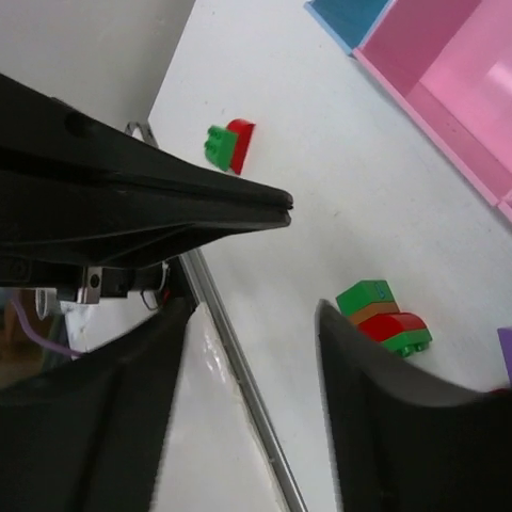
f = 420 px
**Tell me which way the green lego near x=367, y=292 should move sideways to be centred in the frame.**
left

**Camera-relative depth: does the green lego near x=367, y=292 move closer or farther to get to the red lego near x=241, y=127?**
farther

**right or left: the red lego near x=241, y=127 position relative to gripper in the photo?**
left

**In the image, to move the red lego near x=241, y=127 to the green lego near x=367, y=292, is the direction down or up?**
down

